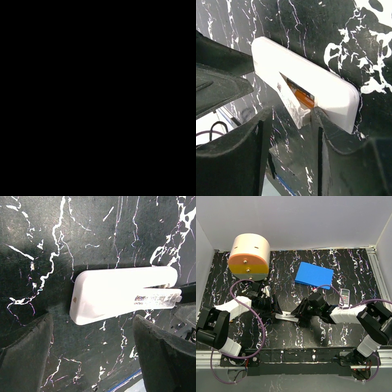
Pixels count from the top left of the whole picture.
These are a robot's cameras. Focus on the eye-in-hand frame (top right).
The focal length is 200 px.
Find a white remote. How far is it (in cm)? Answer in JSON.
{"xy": [333, 92], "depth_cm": 13.6}
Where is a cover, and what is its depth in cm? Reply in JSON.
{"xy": [291, 104], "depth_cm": 15.9}
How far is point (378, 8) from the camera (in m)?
0.107
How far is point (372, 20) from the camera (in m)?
0.112
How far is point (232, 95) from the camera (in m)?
0.182
